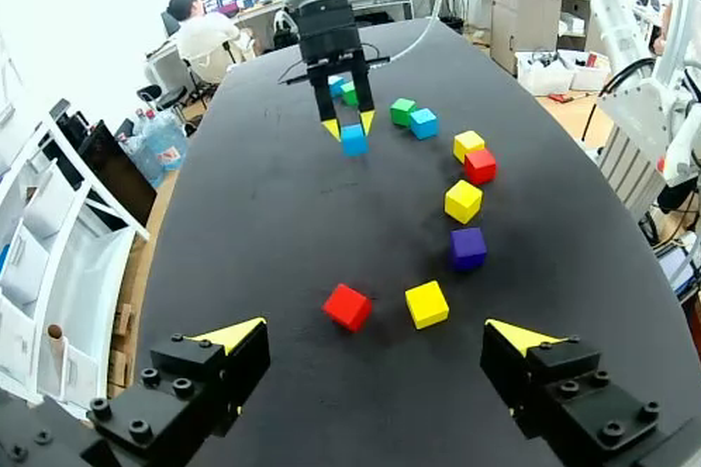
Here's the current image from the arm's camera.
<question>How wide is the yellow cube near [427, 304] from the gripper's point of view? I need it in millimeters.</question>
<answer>32 millimeters</answer>
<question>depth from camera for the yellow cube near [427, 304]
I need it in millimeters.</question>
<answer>246 millimeters</answer>
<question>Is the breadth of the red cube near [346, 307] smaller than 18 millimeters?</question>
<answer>no</answer>
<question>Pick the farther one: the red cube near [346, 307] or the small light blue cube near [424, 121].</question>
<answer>the small light blue cube</answer>
